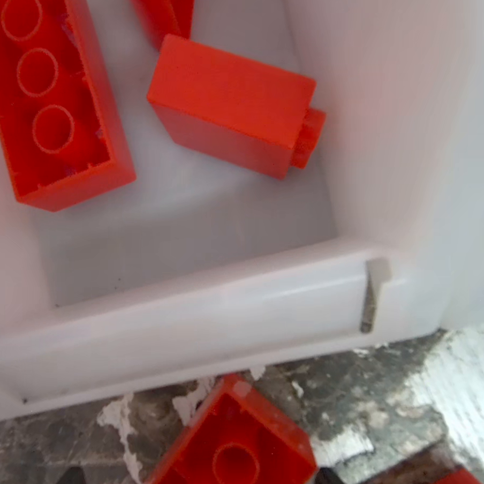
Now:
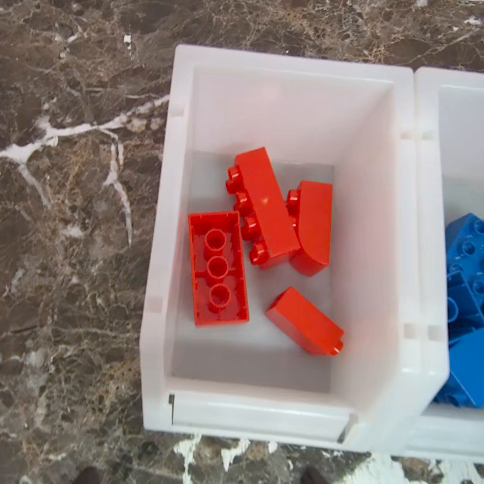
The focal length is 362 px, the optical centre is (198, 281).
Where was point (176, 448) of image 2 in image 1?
[101, 420]
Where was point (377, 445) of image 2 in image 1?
[462, 305]
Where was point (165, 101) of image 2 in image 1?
out of view
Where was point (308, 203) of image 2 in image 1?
out of view
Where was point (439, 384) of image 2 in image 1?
out of view
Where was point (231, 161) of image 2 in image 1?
out of view
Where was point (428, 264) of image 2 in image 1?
out of view
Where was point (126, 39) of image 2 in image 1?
out of view
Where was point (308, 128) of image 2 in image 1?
out of view
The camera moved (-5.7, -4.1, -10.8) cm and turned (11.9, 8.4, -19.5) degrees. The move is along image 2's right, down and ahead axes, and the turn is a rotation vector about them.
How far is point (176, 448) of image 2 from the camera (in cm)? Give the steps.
Match in image 1: (101, 420)
Lens distortion: small, but non-square pixels can throw off triangulation
Depth by eye ≈ 22.0 cm
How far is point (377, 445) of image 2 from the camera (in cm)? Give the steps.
Match in image 1: (462, 305)
Lens distortion: small, but non-square pixels can throw off triangulation
Depth by eye ≈ 18.7 cm
